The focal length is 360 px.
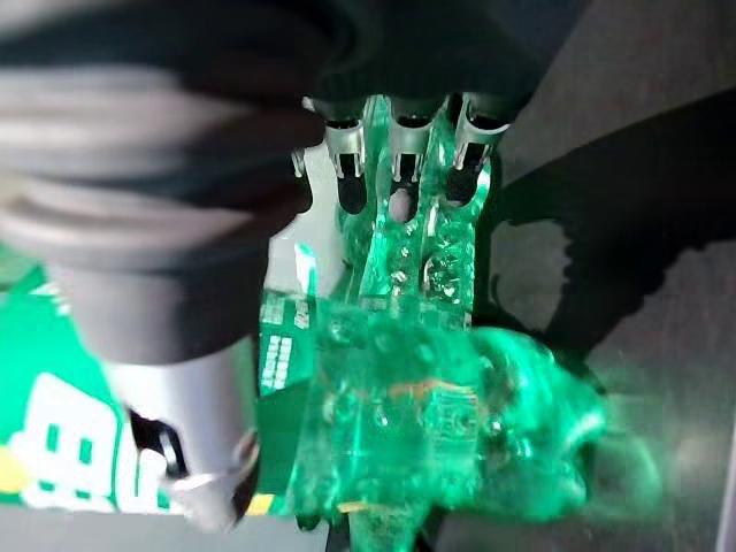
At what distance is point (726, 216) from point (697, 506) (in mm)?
83

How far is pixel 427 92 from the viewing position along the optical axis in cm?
8.2

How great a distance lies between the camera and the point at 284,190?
0.202 feet

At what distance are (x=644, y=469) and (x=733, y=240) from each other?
75 millimetres

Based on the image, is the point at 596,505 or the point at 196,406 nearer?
the point at 196,406

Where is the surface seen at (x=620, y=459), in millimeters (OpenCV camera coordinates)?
(93, 57, 125)

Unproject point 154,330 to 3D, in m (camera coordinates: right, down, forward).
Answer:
(-0.033, 0.006, 0.062)

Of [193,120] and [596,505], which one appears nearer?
[193,120]

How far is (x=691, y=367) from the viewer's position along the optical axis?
107mm

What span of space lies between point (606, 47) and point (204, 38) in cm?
16.6

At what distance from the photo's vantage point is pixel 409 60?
0.070m

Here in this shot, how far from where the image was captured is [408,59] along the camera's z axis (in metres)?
0.070

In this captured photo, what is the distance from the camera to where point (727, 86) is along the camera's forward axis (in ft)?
0.335

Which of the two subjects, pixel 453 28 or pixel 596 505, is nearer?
pixel 453 28

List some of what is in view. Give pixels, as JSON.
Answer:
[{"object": "bottle", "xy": [437, 401]}]

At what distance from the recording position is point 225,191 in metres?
0.054

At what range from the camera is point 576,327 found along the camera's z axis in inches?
5.74

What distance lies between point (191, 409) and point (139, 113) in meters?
0.054
